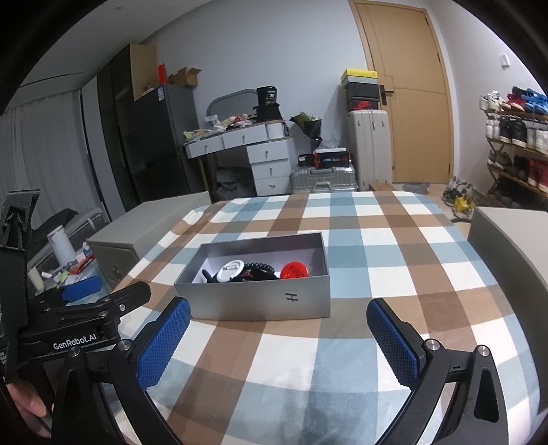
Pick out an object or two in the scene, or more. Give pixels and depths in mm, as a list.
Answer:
- red round badge (294, 270): 285 mm
- grey drawer chest (144, 233): 462 mm
- open grey box (260, 301): 225 mm
- white round pin badge (231, 270): 274 mm
- checked tablecloth (377, 240): 354 mm

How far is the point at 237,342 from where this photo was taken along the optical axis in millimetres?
218

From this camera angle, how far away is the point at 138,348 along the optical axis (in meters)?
0.06

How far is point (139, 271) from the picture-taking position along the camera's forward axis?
1.266 ft

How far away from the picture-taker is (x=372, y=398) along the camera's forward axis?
13.3 cm

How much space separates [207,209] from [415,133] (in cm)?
210.5

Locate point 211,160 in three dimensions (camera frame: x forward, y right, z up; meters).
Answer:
(2.064, -0.720, 0.825)

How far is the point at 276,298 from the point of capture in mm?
221

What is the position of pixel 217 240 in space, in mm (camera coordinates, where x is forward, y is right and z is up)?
(456, -138, -7)

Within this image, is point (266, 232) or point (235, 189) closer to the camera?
point (266, 232)

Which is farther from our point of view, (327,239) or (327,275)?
(327,239)

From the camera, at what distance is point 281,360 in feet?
0.63

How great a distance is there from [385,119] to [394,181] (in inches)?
33.97

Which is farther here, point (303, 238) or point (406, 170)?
point (406, 170)

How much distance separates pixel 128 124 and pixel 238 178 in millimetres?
1531

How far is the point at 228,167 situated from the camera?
206.3cm

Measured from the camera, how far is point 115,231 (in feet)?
1.80

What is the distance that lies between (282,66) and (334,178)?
1.32m
